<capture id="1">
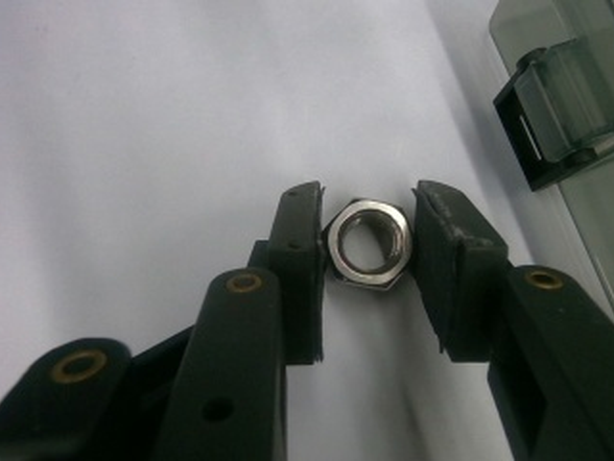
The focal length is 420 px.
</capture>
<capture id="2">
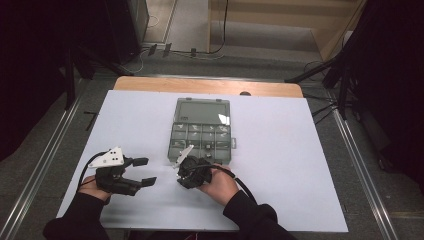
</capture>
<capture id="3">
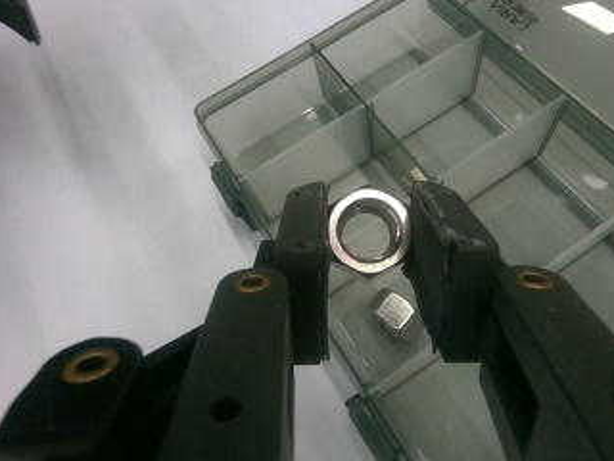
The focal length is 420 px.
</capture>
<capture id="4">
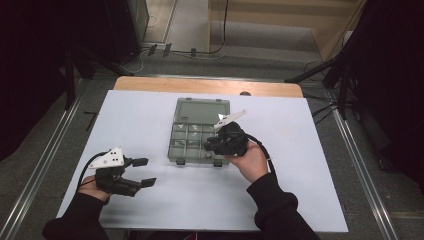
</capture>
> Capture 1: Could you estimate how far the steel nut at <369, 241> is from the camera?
0.108 m
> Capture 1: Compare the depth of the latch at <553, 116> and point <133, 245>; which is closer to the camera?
The latch at <553, 116>
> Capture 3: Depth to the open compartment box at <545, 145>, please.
0.182 m
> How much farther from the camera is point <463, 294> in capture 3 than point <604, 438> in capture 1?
0.035 m
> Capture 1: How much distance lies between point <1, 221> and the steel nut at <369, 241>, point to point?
0.099 m
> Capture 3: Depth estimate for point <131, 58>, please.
0.285 m
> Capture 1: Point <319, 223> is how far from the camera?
0.084 m
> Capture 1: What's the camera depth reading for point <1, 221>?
0.118 m
